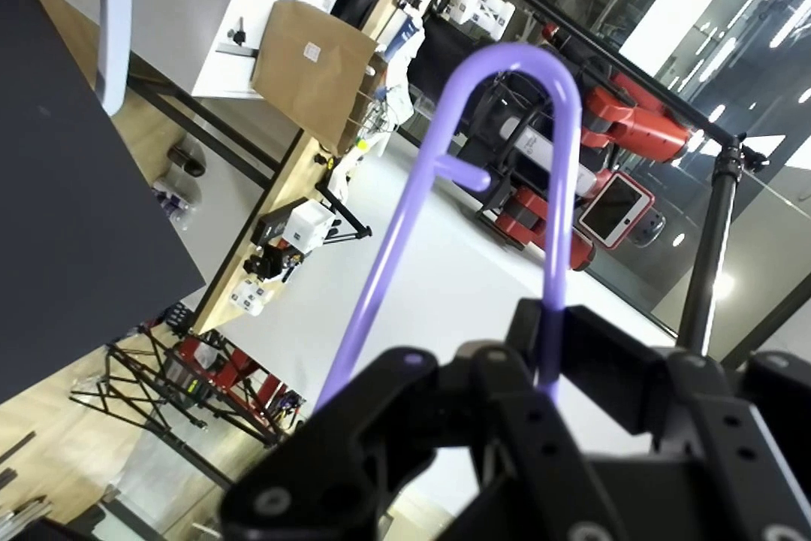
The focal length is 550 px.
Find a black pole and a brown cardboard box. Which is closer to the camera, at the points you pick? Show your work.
Black pole: pixel (726, 175), depth: about 63.2 cm
Brown cardboard box: pixel (312, 81), depth: about 132.6 cm
Compare the depths: 63.2 < 132.6
Closer to the camera: black pole
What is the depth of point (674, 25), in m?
2.612
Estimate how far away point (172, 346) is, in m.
3.043
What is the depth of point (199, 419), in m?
3.168
